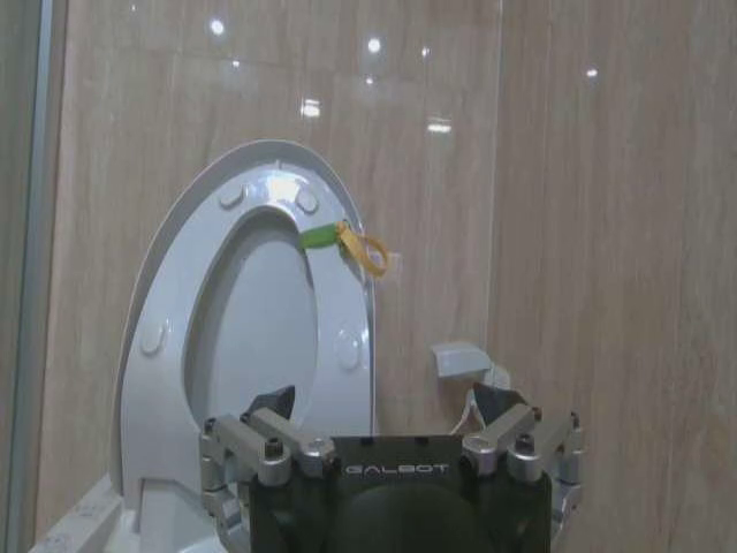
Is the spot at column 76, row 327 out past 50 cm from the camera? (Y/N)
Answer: Y
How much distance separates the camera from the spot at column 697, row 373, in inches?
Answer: 14.4 in
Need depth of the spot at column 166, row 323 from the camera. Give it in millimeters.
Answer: 557 mm
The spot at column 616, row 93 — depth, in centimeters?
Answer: 51.6 cm
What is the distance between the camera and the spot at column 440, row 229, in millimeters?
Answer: 905 mm
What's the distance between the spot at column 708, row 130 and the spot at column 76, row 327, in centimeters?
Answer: 115.3 cm
